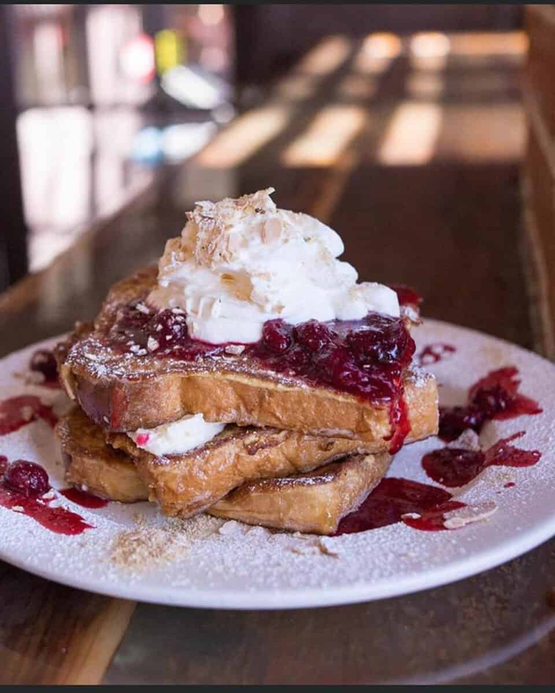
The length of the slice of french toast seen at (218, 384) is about 14.0 centimetres.
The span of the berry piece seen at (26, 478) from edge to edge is 1.7 centimetres.
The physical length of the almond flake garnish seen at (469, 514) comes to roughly 1.9 centimetres.
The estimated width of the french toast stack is 13.8 centimetres.
